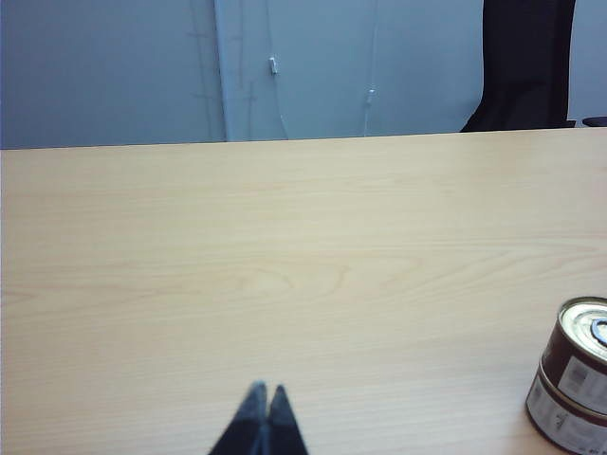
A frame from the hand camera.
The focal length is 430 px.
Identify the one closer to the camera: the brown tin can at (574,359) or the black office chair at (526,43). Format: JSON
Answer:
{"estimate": "brown tin can"}
